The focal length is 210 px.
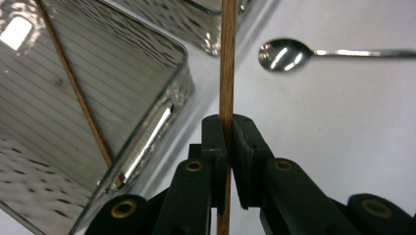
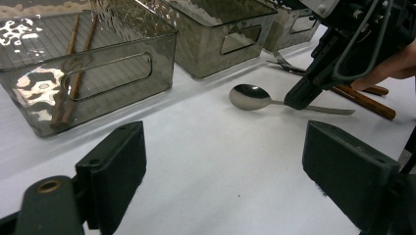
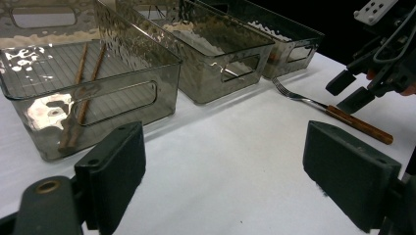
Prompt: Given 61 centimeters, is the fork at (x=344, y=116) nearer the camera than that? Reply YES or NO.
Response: YES.

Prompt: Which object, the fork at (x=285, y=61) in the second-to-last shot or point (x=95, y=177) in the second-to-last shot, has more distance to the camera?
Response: The fork at (x=285, y=61) in the second-to-last shot.

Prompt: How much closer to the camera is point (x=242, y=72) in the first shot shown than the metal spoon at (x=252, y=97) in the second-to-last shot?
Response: 4.2 centimeters.

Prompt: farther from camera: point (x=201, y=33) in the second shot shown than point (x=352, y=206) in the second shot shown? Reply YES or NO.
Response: YES.

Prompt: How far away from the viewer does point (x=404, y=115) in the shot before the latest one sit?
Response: 32.6 centimeters.

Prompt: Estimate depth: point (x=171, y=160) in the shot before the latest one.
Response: 20.1 centimeters.

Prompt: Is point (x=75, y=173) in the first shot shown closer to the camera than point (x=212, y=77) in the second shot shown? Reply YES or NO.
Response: YES.

